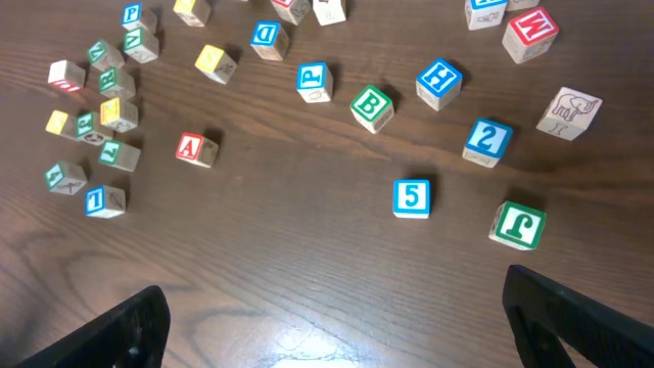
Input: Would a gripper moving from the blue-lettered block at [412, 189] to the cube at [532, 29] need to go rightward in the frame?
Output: yes
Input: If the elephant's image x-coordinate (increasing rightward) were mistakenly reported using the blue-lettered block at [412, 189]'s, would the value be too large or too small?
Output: too small
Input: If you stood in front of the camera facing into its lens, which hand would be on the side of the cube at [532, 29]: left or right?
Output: left
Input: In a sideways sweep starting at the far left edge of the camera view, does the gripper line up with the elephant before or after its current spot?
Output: after
